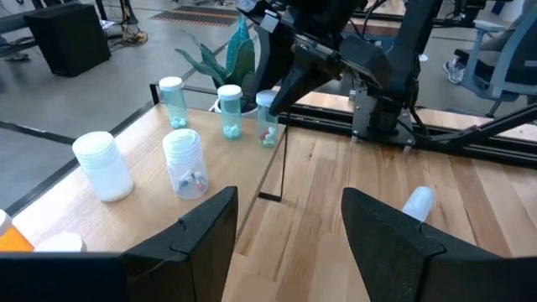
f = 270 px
- the yellow bottle distance from fingertips: 19 cm
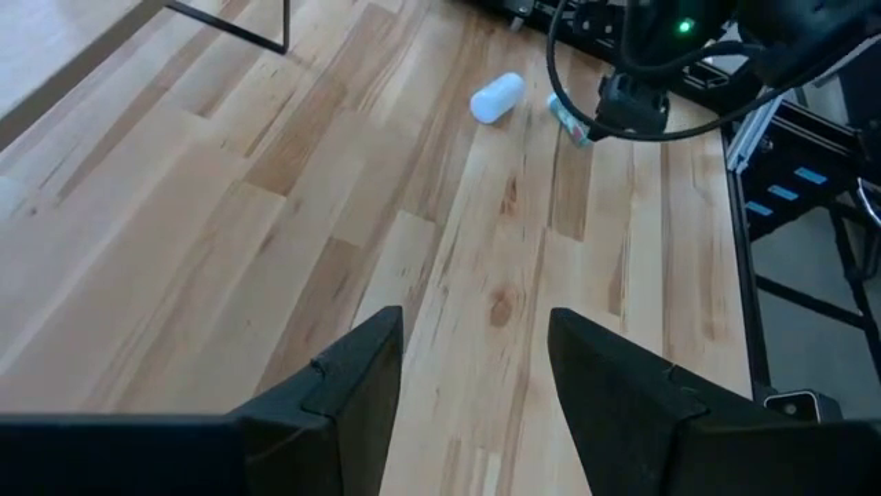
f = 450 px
- the white bottle @ (493,101) distance from fingertips: 39 cm
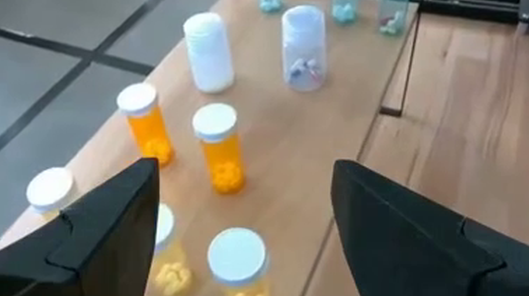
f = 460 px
- the white cap @ (235,252) distance from fingertips: 10 cm
